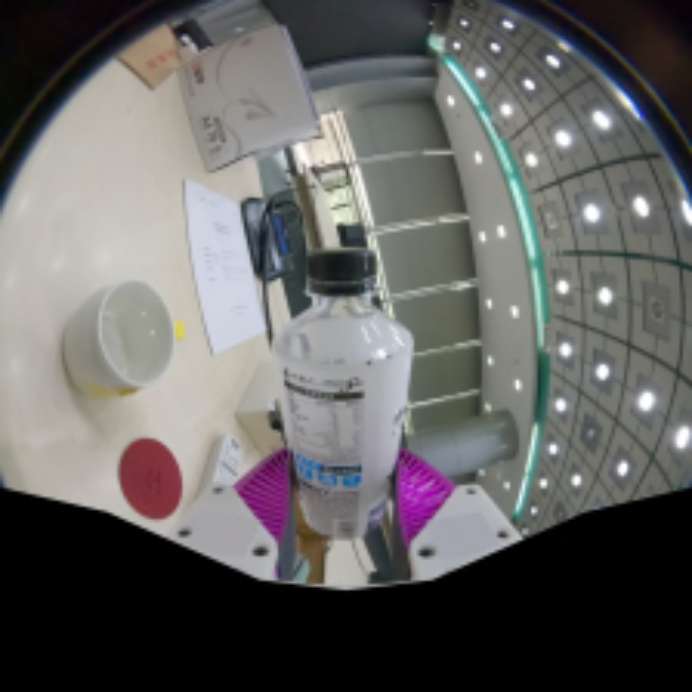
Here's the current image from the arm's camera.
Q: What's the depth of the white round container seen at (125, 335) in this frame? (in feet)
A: 0.6 ft
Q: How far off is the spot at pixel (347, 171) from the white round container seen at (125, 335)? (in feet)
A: 16.2 ft
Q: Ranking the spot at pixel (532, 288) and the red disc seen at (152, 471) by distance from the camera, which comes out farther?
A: The spot at pixel (532, 288)
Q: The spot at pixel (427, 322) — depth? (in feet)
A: 17.8 ft
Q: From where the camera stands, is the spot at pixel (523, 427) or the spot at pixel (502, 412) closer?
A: The spot at pixel (523, 427)
